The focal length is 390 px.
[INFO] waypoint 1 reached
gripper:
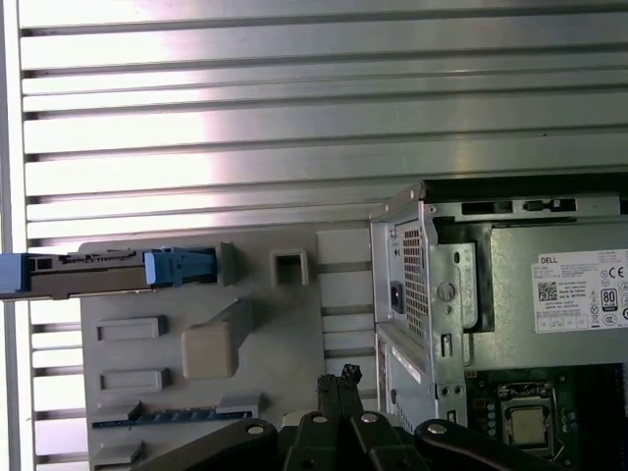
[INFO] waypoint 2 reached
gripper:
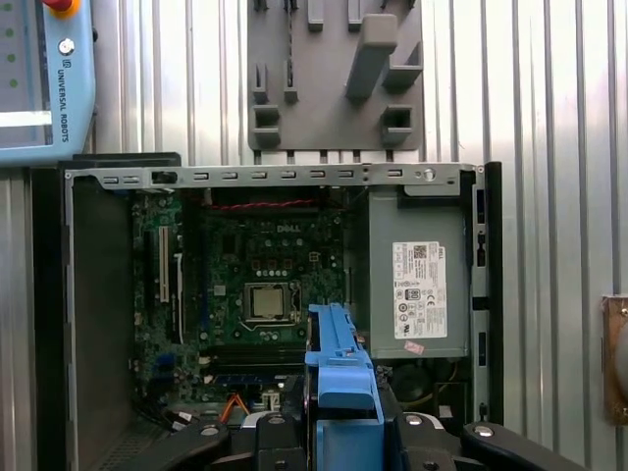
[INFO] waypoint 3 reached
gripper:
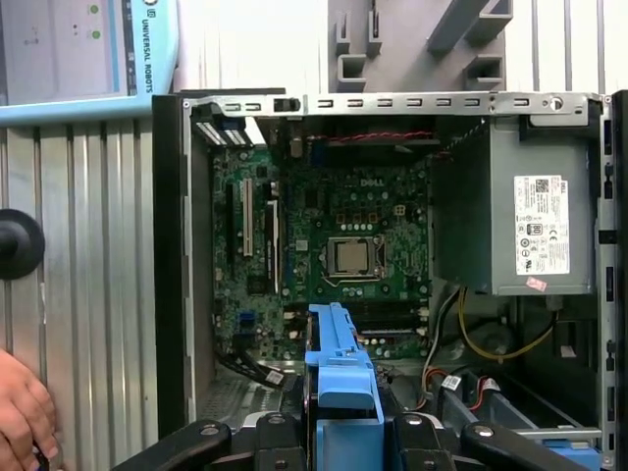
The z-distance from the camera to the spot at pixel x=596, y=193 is 29.6 cm.
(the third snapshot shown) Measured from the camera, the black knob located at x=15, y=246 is 44.5 cm away.
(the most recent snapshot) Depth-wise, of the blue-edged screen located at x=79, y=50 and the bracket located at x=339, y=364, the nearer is the bracket.
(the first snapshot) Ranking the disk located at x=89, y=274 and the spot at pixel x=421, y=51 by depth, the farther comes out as the spot at pixel x=421, y=51.
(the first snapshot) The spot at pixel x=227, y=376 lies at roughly 21.5 cm from the camera.
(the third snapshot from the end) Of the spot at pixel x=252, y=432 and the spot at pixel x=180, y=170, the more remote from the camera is the spot at pixel x=180, y=170.
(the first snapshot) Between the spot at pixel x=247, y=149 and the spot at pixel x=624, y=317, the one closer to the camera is the spot at pixel x=624, y=317.
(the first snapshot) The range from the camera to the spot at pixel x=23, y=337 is 35.4 cm.
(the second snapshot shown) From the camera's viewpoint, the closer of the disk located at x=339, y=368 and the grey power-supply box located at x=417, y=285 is the disk.
